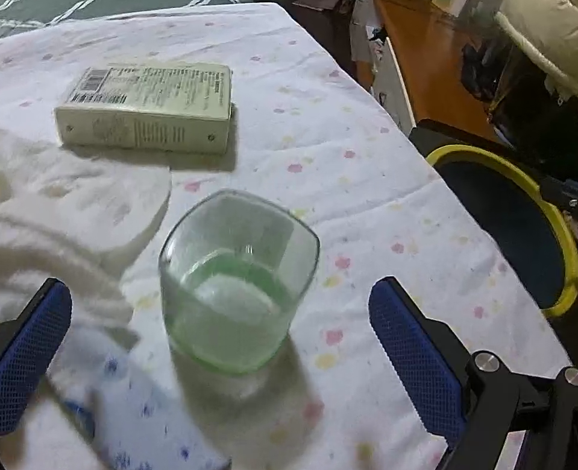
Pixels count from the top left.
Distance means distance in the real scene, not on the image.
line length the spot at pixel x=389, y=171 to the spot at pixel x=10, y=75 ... 33.6 centimeters
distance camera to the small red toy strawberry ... no small red toy strawberry visible
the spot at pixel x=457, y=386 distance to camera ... 7.3 centimeters
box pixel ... x=148, y=108
